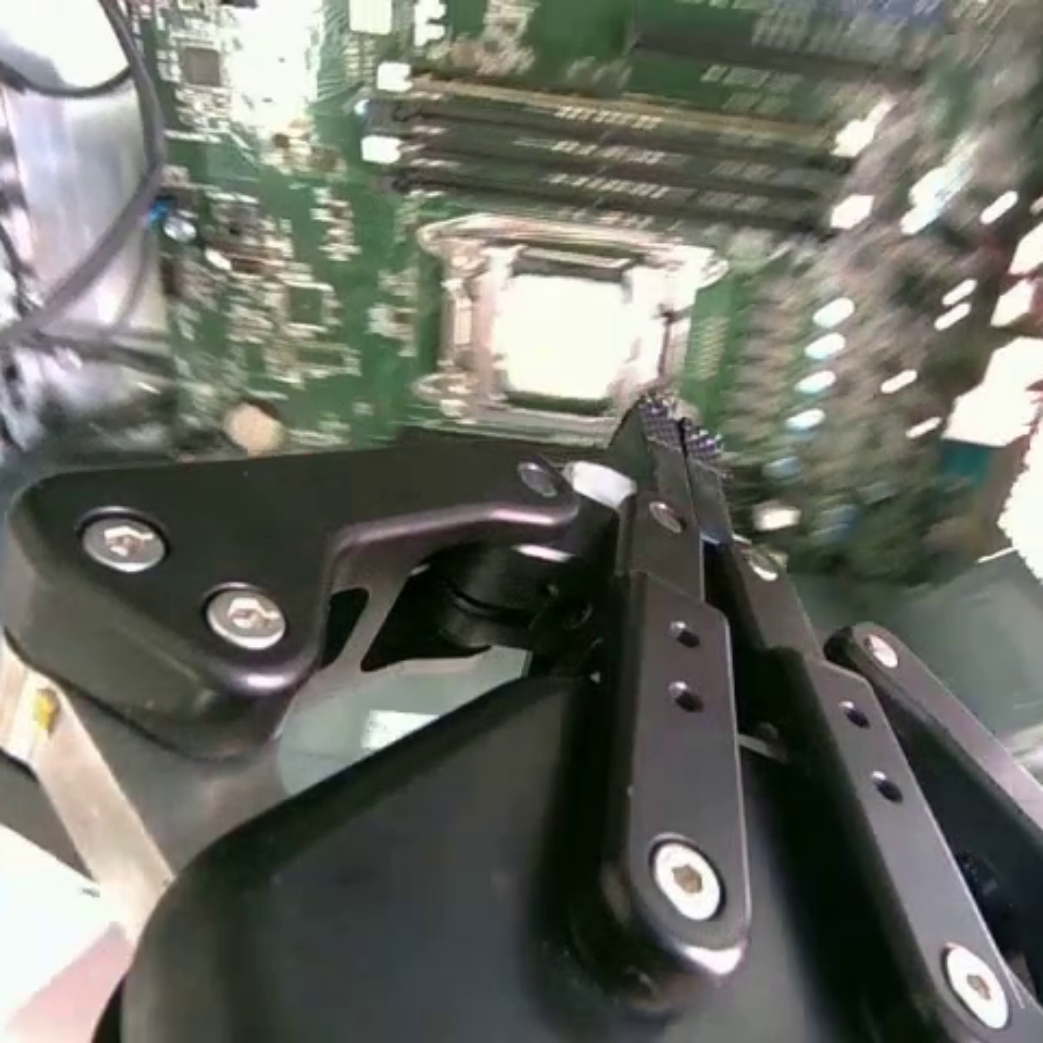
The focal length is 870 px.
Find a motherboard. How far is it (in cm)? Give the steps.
Position in the image: (500, 218)
Endpoints: (164, 288), (1007, 288)
Apparent size = 1007 - 164 = 843 px
Real size ~ 29.2 cm
Depth = focal length * real size / apparent size = 870 * 29.2 / 843 = 30.1 cm
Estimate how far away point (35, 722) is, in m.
0.07
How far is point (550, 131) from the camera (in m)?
0.27
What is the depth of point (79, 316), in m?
0.33
